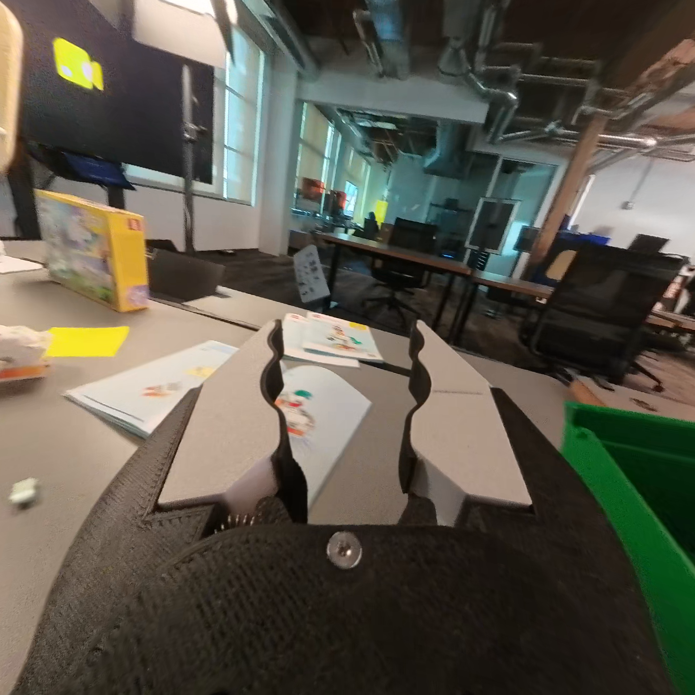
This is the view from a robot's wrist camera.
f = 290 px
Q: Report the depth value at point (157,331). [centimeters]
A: Approximately 40.9 cm.
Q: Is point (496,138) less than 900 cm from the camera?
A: Yep
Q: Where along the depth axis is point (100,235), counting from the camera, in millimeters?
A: Roughly 407 mm from the viewpoint.
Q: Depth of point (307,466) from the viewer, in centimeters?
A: Its depth is about 23.5 cm.
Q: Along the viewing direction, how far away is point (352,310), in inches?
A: 122.3 in or so.
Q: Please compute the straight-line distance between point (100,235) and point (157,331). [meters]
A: 0.155 m
